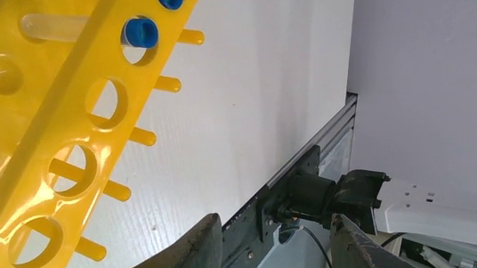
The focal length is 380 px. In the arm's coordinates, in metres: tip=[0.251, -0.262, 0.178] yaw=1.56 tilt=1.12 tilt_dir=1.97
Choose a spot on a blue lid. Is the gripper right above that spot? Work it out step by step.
Blue lid: at (140, 35)
Where the gripper would land: (14, 138)
Offset right in the picture ≈ 0.026 m
Offset up in the picture ≈ 0.059 m
Picture right, in the arm's axes = (cos(yaw), sin(yaw)) = (cos(1.56), sin(1.56)) = (0.011, 1.000)
Picture up, in the arm's axes = (-sin(yaw), cos(yaw)) = (-1.000, 0.011)
Move = offset right × picture right + offset up × picture up = 0.026 × (0.011, 1.000) + 0.059 × (-1.000, 0.011) = (-0.059, 0.027) m
Goal = tip + move = (0.251, -0.262) + (-0.059, 0.027) = (0.192, -0.235) m
Length of the move = √((-0.059)² + 0.027²) = 0.065 m
Lined up (within 0.02 m)? 0.065 ≥ 0.02, so no
